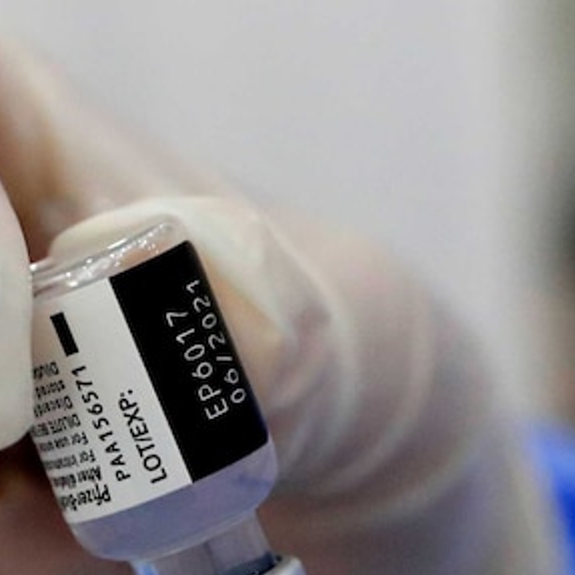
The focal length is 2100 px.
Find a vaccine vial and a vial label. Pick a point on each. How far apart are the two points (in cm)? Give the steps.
Vaccine vial: at (163, 453), depth ≈ 14.7 cm
Vial label: at (139, 389), depth ≈ 14.6 cm
Difference across the image ≈ 0.5 cm
Depth difference = 14.7 - 14.6 = 0.1 cm
Distance = √(difference across the image² + depth difference²) = √(0.5² + 0.1²) = 0.5 cm
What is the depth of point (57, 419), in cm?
15.0
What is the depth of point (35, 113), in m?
0.184
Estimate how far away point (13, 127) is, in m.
0.182
